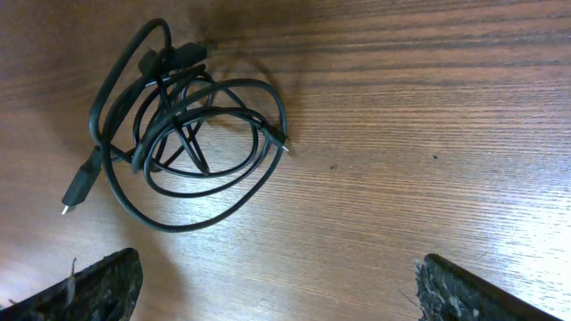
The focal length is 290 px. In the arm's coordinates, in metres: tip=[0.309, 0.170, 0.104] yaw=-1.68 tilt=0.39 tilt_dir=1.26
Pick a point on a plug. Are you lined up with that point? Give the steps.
Plug: pixel (87, 172)
Where the gripper would land: (346, 158)
Offset right in the picture ~ -0.118 m
Offset up in the picture ~ 0.007 m, after correcting for the viewing angle (in raw pixels, the point is below the landing spot)
Picture right, in the arm's axes = (cos(yaw), sin(yaw)) = (cos(-1.68), sin(-1.68)) = (-0.109, -0.994)
Picture up, in the arm's axes = (-sin(yaw), cos(yaw)) = (0.994, -0.109)
Move = offset right * picture right + offset up * picture up = -0.118 * (-0.109, -0.994) + 0.007 * (0.994, -0.109) = (0.020, 0.117) m
Target = tip + move = (0.309, 0.170) + (0.020, 0.117) = (0.329, 0.287) m
Distance to move = sqrt(0.020**2 + 0.117**2) = 0.119 m
Lined up (within 0.02 m)? 0.119 >= 0.02, so no
